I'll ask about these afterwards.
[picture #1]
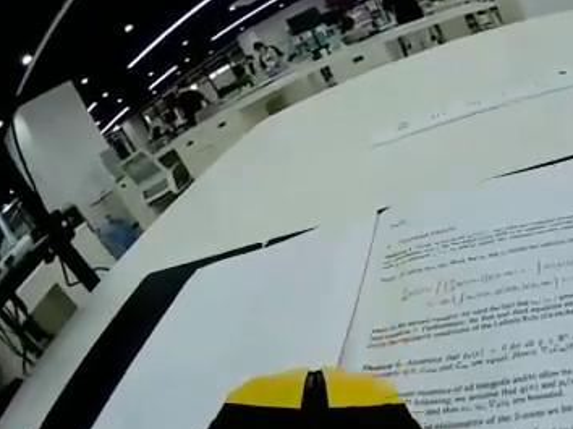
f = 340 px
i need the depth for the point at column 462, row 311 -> Roughly 11.9 cm.
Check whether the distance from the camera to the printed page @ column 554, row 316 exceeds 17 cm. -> No.
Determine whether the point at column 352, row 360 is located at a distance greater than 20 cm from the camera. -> No.
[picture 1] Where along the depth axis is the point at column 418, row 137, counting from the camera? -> Roughly 31.5 cm.
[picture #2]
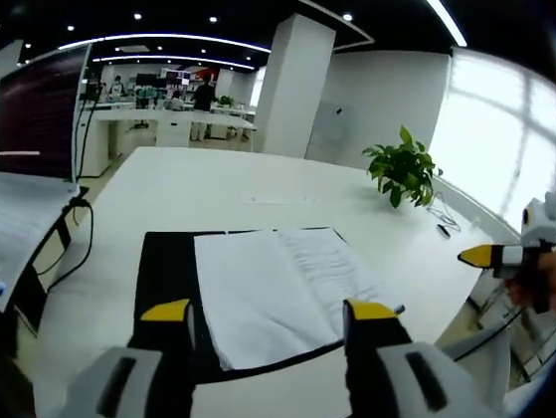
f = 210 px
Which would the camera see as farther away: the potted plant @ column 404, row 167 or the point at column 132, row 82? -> The point at column 132, row 82.
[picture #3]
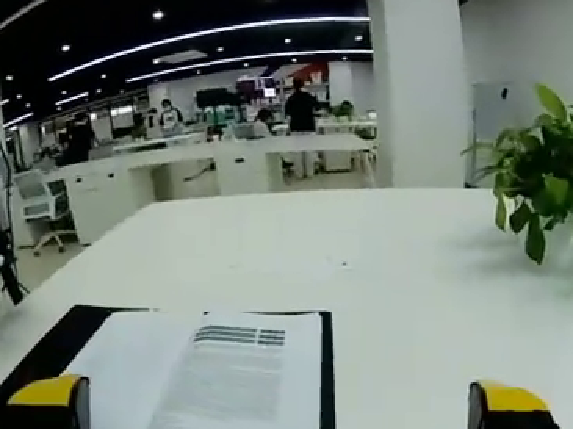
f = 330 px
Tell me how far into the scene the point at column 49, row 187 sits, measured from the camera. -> Roughly 269.6 cm.
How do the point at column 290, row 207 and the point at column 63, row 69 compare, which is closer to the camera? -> The point at column 290, row 207.
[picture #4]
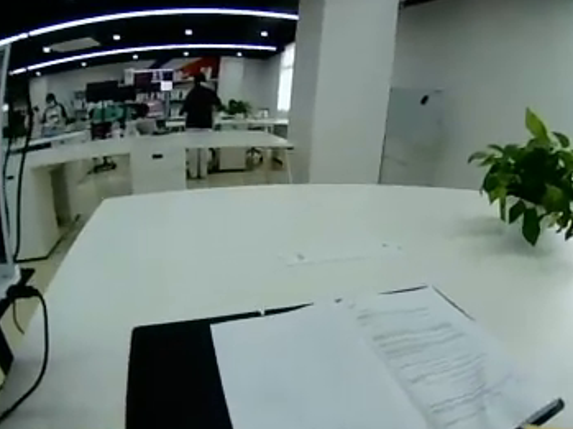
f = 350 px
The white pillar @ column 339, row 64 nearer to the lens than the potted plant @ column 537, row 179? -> No.
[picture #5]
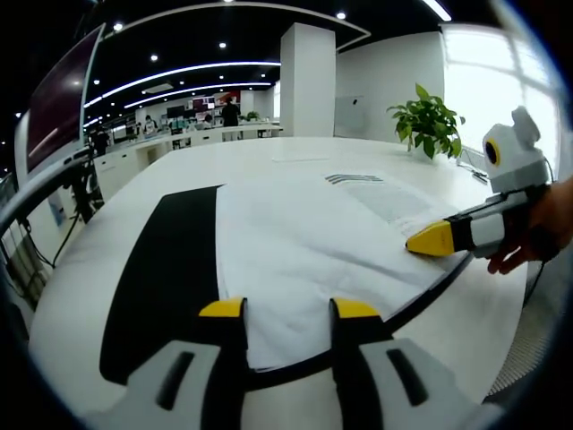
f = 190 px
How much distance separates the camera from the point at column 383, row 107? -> Roughly 241.6 cm.
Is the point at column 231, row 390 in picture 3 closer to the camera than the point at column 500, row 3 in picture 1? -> Yes.
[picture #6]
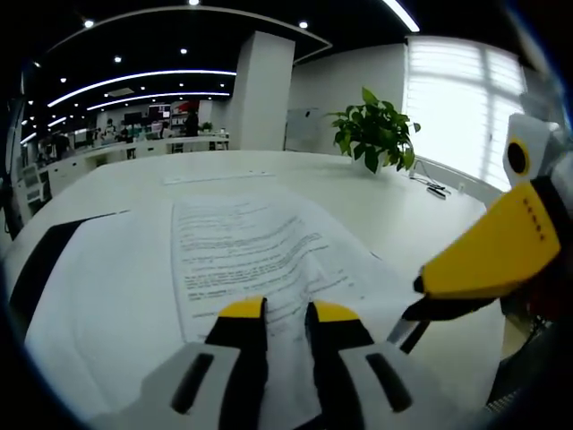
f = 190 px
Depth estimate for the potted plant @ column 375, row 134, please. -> Roughly 61.0 cm.
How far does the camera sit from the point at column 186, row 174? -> Roughly 43.7 cm.
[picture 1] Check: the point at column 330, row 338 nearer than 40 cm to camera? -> Yes.
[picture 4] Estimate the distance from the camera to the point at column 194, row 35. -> Roughly 608.2 cm.
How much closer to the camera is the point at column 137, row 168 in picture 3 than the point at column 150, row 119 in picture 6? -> 67.0 cm.
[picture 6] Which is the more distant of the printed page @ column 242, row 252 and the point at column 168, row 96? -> The point at column 168, row 96.
